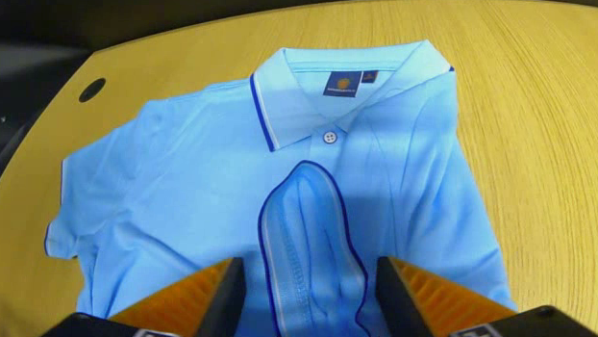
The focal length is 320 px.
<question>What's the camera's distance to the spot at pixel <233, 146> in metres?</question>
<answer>0.238 meters.</answer>
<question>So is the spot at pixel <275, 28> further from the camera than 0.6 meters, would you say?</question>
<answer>No.</answer>
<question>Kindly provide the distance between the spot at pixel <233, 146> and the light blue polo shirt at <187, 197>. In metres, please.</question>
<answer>0.058 meters.</answer>
